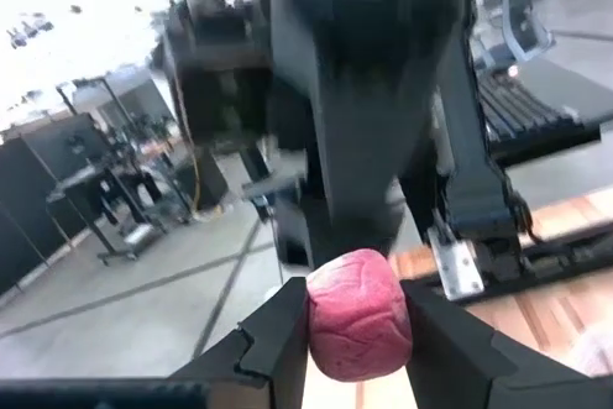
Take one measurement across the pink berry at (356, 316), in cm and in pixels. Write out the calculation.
Actual size ~ 3.1 cm
Endpoints: (346, 255), (367, 379)
Size in pixels = sqrt((367 - 346)**2 + (379 - 255)**2) = 126 px
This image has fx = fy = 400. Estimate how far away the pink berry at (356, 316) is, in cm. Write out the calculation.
Depth = focal length * actual size / size in pixels = 400 * 3.1 / 126 = 9.8 cm
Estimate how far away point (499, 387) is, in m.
0.057
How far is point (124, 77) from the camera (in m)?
4.110
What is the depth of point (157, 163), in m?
4.014
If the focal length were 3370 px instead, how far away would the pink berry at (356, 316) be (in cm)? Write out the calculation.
Depth = focal length * actual size / size in pixels = 3370 * 3.1 / 126 = 82.9 cm
